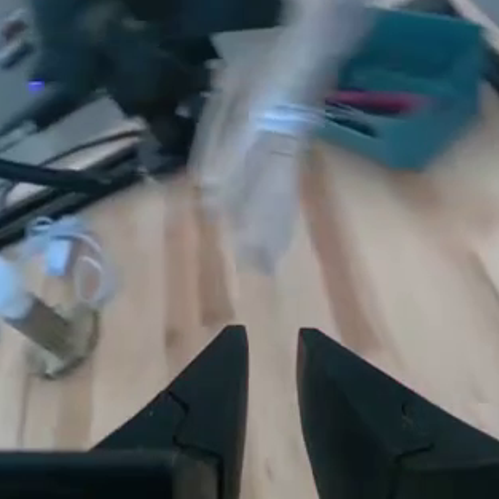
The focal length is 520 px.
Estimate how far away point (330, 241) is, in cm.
51.6
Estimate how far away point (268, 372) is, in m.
0.461
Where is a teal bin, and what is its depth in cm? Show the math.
Position in the image: (420, 56)
Edges: (383, 162), (436, 17)
Apparent size = √((436 - 383)² + (162 - 17)²) = 154 px
Real size ≈ 16.1 cm
Depth = focal length × real size / apparent size = 520 × 16.1 / 154 = 54.4 cm
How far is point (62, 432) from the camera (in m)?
0.529
